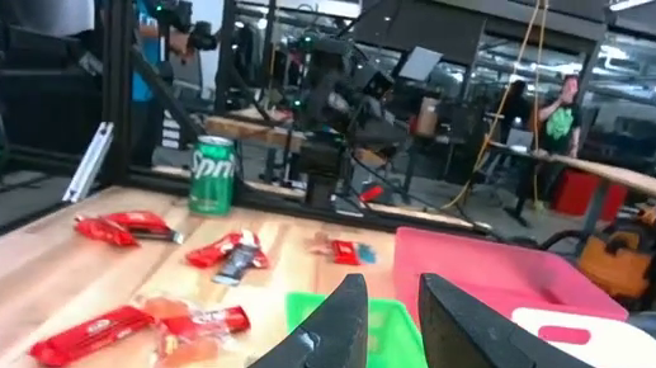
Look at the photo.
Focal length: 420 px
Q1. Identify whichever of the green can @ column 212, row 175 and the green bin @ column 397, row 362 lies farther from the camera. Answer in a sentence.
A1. That's the green can.

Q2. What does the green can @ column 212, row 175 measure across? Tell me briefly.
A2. Around 0.060 metres across.

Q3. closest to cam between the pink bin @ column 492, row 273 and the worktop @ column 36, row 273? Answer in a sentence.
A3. Pretty sure it's the worktop.

